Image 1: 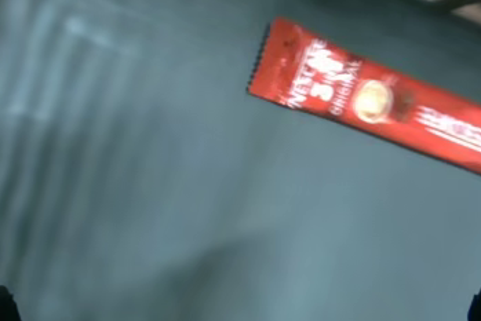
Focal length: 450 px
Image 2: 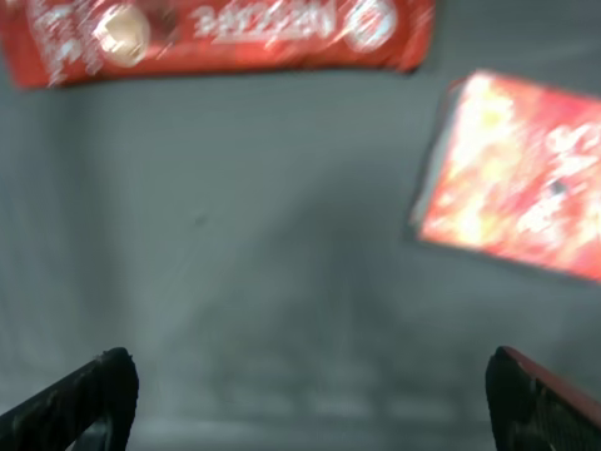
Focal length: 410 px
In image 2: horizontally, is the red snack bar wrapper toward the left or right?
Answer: left
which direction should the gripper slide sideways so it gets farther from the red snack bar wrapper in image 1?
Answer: left
